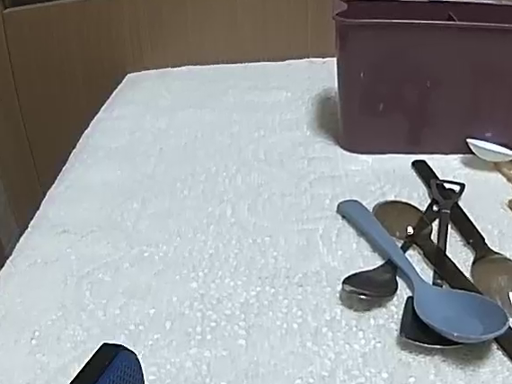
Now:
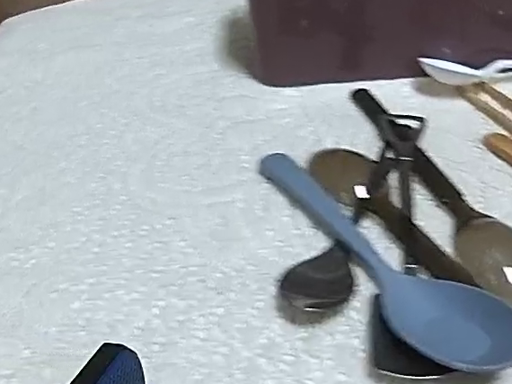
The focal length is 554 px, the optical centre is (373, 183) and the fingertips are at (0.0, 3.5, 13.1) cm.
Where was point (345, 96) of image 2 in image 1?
[407, 164]
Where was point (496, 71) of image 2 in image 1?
out of view
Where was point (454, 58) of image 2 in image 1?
[495, 140]
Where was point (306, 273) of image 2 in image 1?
[362, 278]
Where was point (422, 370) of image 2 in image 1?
[434, 341]
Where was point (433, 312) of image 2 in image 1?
[449, 311]
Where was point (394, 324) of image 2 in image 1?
[420, 314]
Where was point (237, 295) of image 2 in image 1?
[312, 288]
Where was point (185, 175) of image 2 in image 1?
[281, 209]
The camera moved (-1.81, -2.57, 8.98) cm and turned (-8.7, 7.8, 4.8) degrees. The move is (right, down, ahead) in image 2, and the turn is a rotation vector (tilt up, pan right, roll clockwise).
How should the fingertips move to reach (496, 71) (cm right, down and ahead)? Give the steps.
Same point in image 1: out of view, so can't triangulate
Depth ≈ 32.6 cm
Right of the camera ≈ 7.5 cm
Down from the camera ≈ -6.8 cm
From the fingertips = (right, down, depth) − fingertips = (7.5, -6.8, 32.6) − (0.0, 3.5, 13.1) = (7.5, -10.3, 19.5) cm
Between the fingers? no
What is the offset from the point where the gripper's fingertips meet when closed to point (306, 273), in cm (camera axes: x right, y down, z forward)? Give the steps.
Same point in image 1: (362, 278)
Lens distortion: small
Corrected for the turn = (362, 278) rotated by (8.7, -7.8, -4.8) degrees = (291, 197)
Disparity in y = 197 − 273 = -76 px
Pixels from centre = 197 − 183 = 14 px
Depth = (focal length × move down − pixels from centre × move ahead) ÷ disparity = (554 × (-2.57) − 14 × 8.98) ÷ (-76) = (-1423.78 − 125.72) ÷ (-76) = -1549.5 ÷ (-76) = 20.4 cm
Right of the camera = (x − centre x) × depth ÷ focal length = (306 − 373) × 20.4 ÷ 554 = -2.5 cm
Down from the camera = (y − centre y) × depth ÷ focal length = (273 − 183) × 20.4 ÷ 554 = 3.3 cm
From the fingertips = (right, down, depth) − fingertips = (-2.5, 3.3, 20.4) − (0.0, 3.5, 13.1) = (-2.5, -0.2, 7.3) cm
Between the fingers? no
